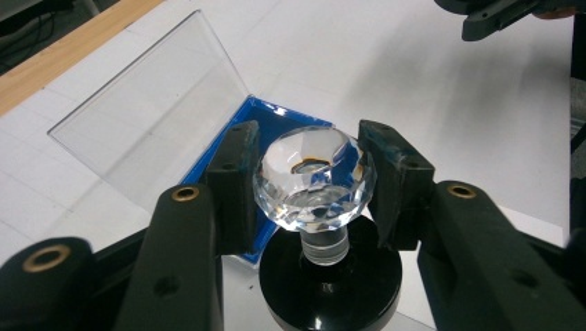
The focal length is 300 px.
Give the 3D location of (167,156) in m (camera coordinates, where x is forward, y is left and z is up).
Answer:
(0.250, 0.105, 0.008)

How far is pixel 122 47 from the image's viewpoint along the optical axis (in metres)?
0.358

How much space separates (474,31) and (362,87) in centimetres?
11.7

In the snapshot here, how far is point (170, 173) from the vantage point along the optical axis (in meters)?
0.254

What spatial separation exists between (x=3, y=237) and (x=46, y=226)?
1.16 inches

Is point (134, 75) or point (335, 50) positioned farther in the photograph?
point (335, 50)

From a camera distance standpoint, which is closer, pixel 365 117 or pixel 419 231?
pixel 419 231

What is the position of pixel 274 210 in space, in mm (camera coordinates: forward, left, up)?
(88, 6, -13)

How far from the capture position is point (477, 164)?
25.0cm

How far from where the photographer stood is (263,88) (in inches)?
12.19

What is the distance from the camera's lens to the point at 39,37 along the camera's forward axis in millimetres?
1539

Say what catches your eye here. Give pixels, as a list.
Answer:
- stamp [314, 178]

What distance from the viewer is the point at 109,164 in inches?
7.57

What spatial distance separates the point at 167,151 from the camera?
0.810 ft

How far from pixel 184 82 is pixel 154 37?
0.188 m

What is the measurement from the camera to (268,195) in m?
0.089

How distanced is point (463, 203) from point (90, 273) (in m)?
0.085

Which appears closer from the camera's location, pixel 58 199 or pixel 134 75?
pixel 134 75
